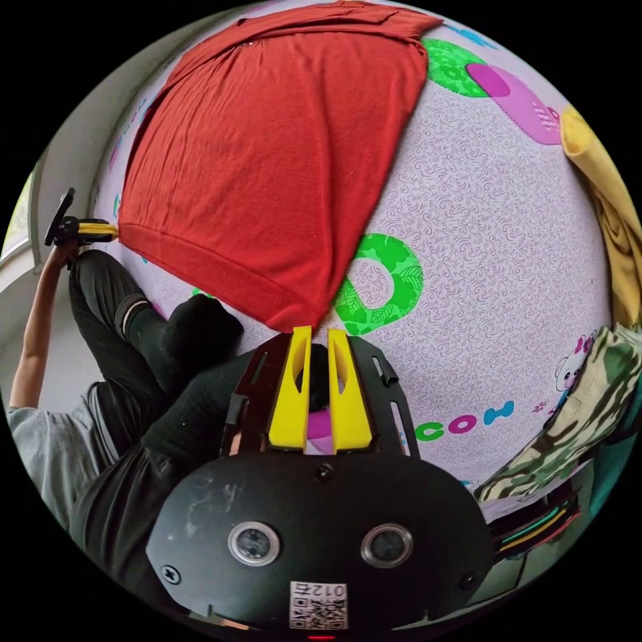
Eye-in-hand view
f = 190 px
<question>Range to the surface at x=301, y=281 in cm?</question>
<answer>16 cm</answer>
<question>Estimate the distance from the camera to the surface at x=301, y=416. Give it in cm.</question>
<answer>7 cm</answer>
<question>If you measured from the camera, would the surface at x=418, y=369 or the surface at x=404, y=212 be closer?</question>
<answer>the surface at x=404, y=212</answer>
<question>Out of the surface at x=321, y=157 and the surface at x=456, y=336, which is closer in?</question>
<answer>the surface at x=321, y=157</answer>
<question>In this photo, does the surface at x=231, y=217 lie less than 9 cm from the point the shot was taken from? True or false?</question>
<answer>false</answer>
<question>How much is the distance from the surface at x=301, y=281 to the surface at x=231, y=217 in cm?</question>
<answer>10 cm</answer>
